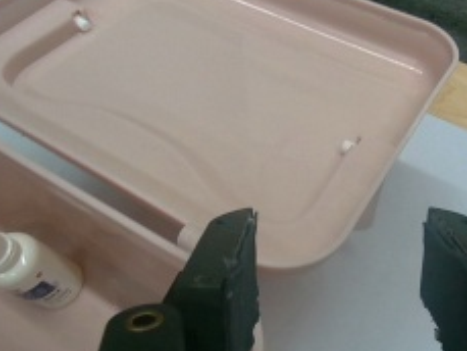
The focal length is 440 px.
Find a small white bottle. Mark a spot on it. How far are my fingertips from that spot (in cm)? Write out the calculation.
Where the fingertips would meet: at (338, 243), depth ~ 11.2 cm
Small white bottle: at (19, 266), depth ~ 22.3 cm
Forward = object depth - fingertip depth = 22.3 - 11.2 = 11.1 cm
Right of the fingertips ~ -15.3 cm
Down from the fingertips ~ 1.8 cm
Straight-line distance = sqrt(forward**2 + right**2 + down**2) = sqrt(11.1**2 + (-15.3)**2 + 1.8**2) = 19.0 cm
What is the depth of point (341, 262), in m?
0.275
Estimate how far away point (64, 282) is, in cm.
25.5
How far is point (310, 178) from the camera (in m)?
0.197
